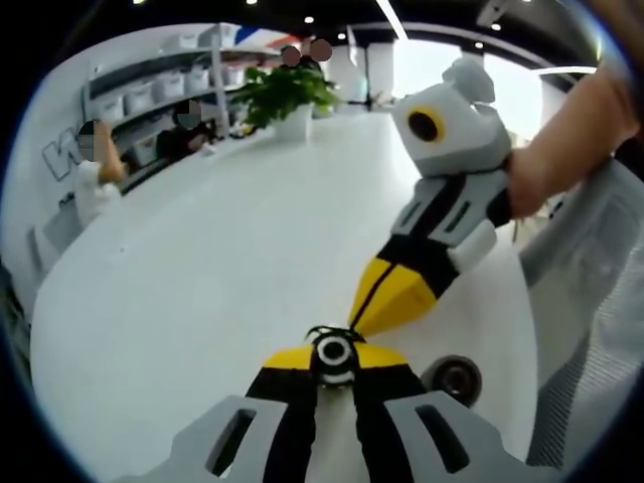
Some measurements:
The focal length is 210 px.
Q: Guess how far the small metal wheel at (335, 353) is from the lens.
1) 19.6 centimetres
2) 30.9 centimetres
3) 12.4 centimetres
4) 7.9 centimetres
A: 3
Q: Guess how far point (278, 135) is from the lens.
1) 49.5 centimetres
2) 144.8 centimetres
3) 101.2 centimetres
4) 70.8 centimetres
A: 4
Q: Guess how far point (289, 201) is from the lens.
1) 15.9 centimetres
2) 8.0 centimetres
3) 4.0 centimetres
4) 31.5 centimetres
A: 4
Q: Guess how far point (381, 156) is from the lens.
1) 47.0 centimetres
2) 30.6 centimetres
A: 1
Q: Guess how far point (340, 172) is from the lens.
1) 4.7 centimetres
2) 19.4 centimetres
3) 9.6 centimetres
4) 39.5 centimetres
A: 4
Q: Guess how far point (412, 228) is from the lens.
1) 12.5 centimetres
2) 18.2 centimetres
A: 1
